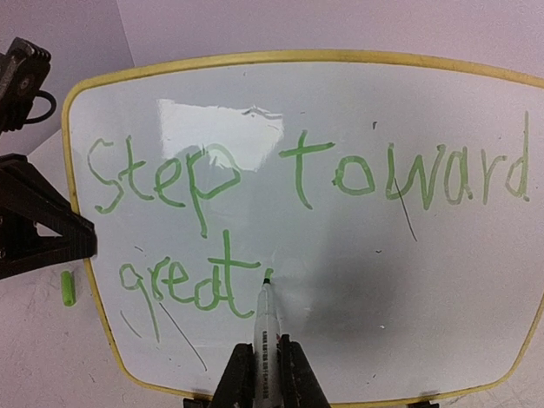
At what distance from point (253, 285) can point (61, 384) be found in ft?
0.763

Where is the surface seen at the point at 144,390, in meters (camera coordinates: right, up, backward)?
(-0.105, -0.155, -0.201)

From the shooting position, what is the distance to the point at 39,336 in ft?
0.755

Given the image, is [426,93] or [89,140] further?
[89,140]

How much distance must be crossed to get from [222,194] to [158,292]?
0.071 meters

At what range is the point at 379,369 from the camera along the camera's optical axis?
156 millimetres

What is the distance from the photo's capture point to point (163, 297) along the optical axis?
0.514ft

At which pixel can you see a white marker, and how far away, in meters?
(265, 326), 0.106 meters

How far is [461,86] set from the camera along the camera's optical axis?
0.111 meters

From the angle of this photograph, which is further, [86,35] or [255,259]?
[86,35]

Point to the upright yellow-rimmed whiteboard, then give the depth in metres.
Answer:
[385,284], 0.140 metres

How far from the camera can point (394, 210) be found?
0.130m

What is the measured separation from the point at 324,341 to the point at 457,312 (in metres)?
0.079

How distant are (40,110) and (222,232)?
0.657 meters

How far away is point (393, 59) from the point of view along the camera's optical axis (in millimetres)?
112

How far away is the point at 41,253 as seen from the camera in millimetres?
140

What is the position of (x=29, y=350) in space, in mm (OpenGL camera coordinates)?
(-257, -156, -218)

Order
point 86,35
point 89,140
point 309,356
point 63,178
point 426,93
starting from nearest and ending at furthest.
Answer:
point 426,93 < point 89,140 < point 309,356 < point 63,178 < point 86,35

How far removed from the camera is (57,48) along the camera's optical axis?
50.1 centimetres
